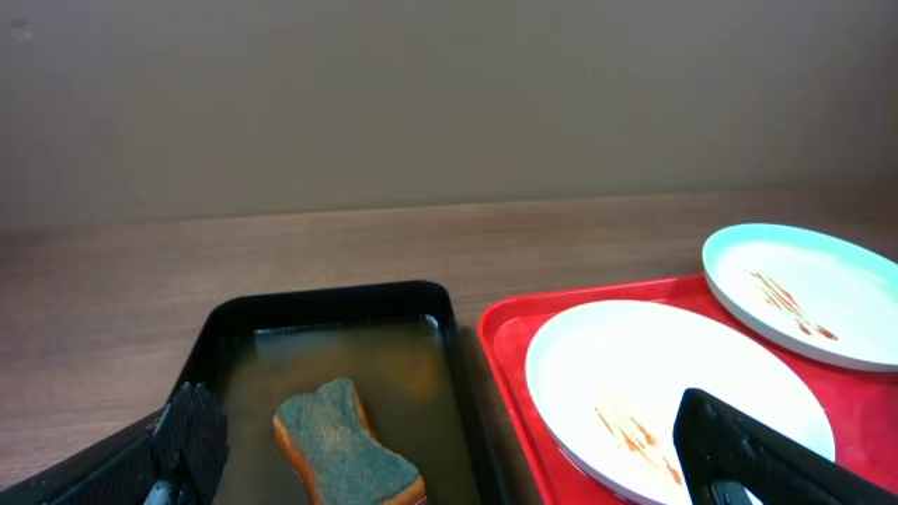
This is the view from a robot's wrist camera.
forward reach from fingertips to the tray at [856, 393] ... 17.4 cm
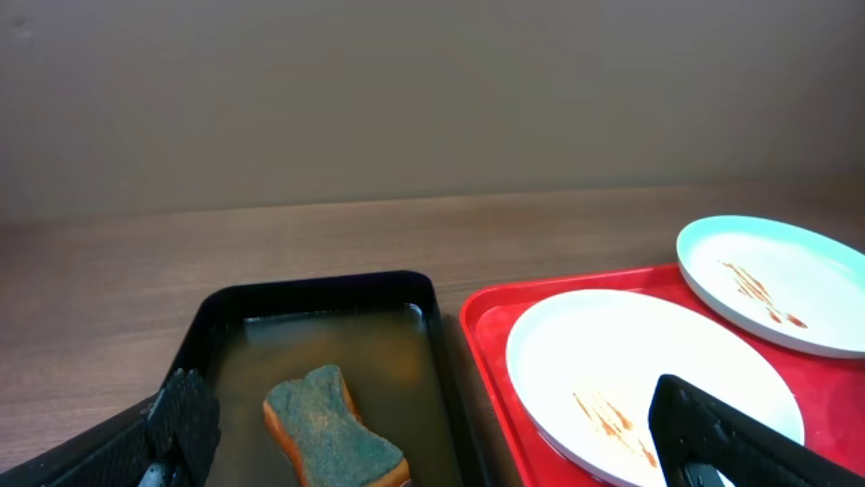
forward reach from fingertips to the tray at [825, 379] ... 17.4 cm
